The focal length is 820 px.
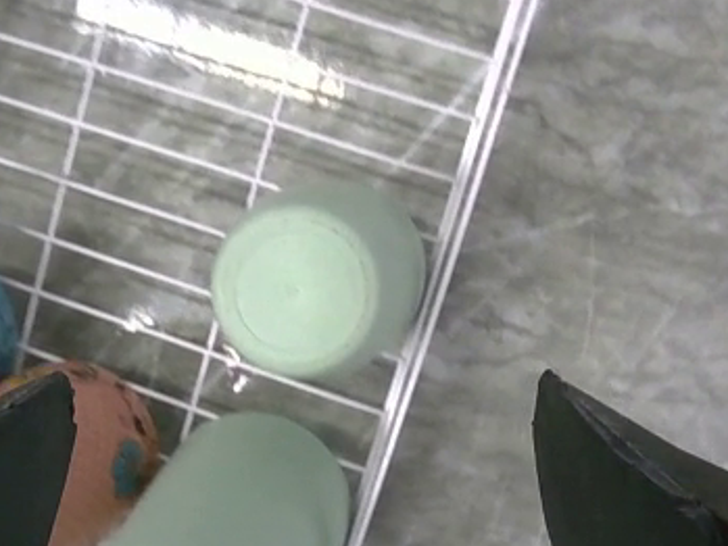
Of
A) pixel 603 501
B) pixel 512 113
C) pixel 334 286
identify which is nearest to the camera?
pixel 603 501

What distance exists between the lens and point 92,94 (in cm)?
40.3

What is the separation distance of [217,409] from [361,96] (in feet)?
0.555

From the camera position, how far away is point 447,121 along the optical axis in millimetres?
391

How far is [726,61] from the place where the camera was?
0.380m

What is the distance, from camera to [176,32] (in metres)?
0.397

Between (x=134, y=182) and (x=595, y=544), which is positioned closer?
(x=595, y=544)

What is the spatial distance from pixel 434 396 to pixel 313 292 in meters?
0.171

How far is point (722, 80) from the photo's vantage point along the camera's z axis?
0.381 metres

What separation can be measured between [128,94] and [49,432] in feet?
0.970

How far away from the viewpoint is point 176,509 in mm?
264

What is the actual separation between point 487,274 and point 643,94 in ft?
0.356

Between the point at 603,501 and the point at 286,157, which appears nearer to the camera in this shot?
the point at 603,501

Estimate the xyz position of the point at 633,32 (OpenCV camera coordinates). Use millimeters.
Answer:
(123, -110, 382)

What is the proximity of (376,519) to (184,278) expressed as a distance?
0.506 feet

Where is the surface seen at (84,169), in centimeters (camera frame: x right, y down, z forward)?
(-14.0, -5.2, 40.6)

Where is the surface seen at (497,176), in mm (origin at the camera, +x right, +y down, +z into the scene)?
(62, -45, 391)

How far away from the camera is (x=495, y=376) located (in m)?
0.397

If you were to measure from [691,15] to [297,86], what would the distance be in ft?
0.601

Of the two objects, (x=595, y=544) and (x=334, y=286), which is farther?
(x=334, y=286)

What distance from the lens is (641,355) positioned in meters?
0.392

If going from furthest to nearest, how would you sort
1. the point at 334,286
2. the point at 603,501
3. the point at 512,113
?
the point at 512,113 > the point at 334,286 > the point at 603,501

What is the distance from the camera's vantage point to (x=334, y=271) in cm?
24.5
